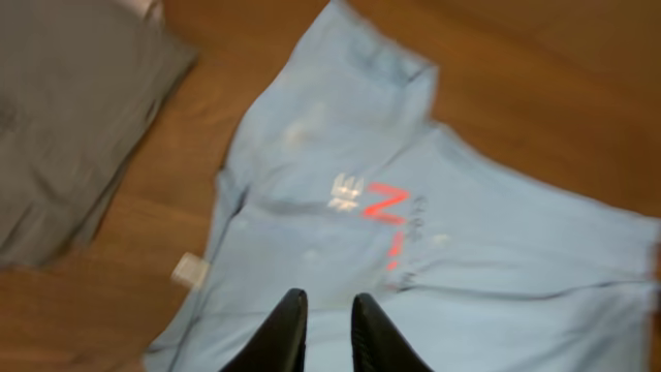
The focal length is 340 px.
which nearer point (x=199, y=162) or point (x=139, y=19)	point (x=139, y=19)
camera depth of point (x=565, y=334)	50 centimeters
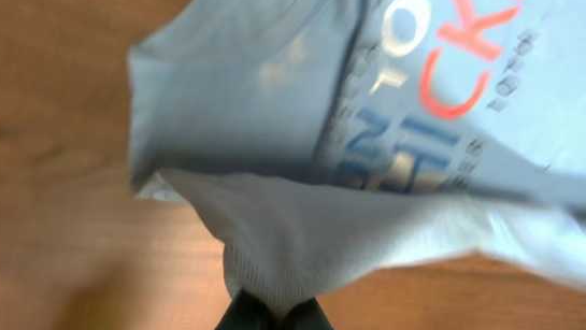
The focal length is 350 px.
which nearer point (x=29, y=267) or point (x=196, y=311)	point (x=29, y=267)
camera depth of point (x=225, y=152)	25 centimeters
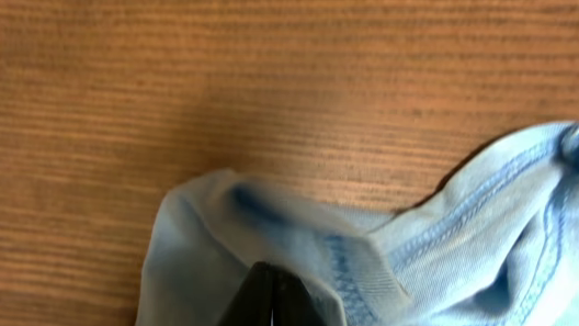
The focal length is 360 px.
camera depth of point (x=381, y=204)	14 centimeters
